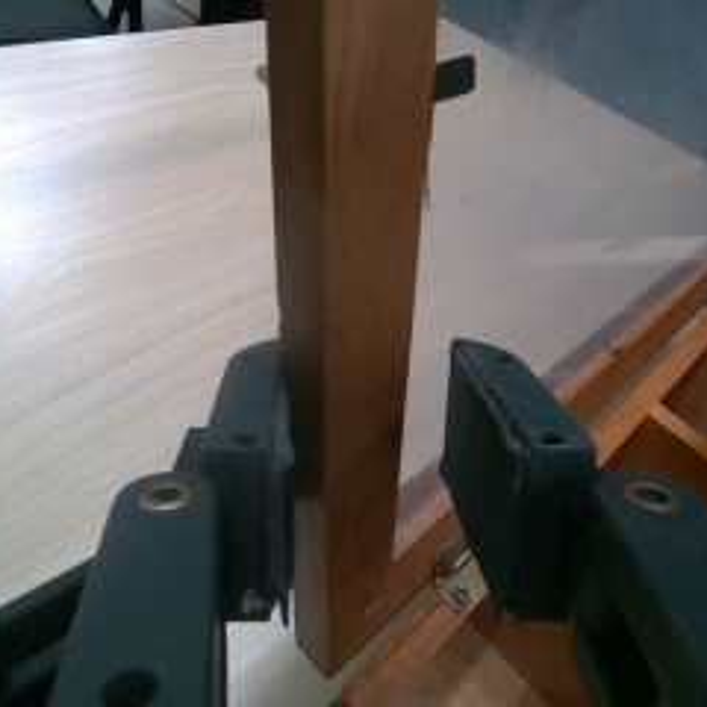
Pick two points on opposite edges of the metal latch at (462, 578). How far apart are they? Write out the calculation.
True size ≈ 1.2 cm
Edges: (441, 557), (482, 599)
Apparent size = √((482 - 441)² + (599 - 557)²) = 59 px
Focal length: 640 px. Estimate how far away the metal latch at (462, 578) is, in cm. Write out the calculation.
Distance from the camera = focal length · true size / apparent size = 640 · 1.2 / 59 = 13.0 cm
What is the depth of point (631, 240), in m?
0.179
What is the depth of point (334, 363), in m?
0.080
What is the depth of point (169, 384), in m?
0.220
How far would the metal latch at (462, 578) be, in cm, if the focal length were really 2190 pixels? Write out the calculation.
Distance from the camera = focal length · true size / apparent size = 2190 · 1.2 / 59 = 44.5 cm
